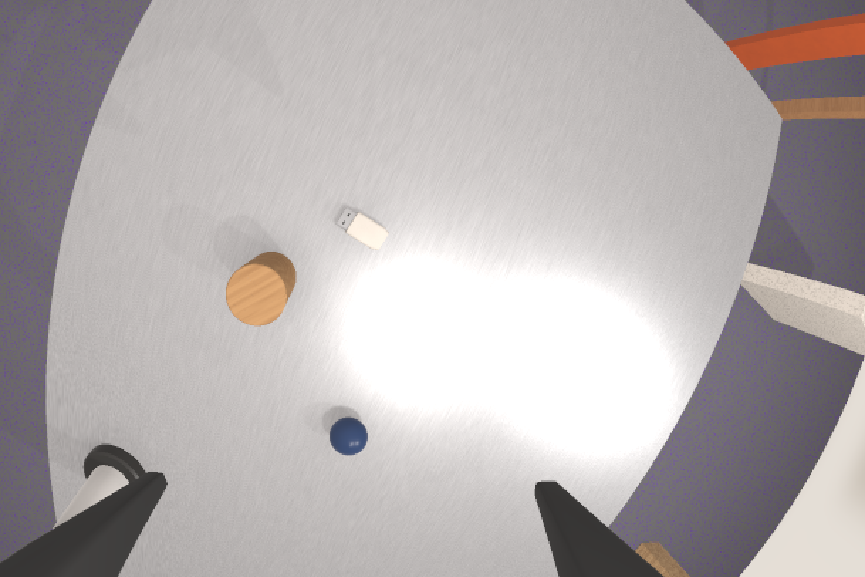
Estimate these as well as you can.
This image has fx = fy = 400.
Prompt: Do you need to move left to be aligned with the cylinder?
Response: yes

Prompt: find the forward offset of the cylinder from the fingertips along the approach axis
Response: 199 mm

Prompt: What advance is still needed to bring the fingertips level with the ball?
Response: 249 mm

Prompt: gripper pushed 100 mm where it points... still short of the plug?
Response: yes

